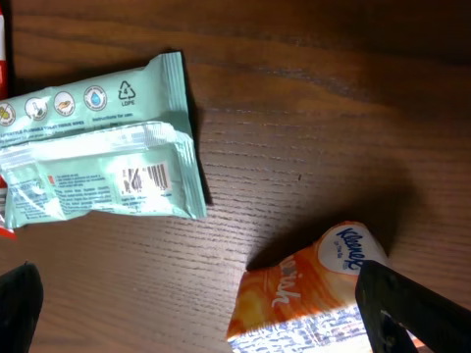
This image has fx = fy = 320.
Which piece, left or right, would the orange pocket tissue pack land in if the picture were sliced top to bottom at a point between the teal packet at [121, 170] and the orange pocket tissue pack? right
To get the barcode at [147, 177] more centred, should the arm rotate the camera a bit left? yes
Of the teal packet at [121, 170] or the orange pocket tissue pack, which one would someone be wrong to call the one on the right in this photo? the teal packet
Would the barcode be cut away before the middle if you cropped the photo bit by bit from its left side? yes
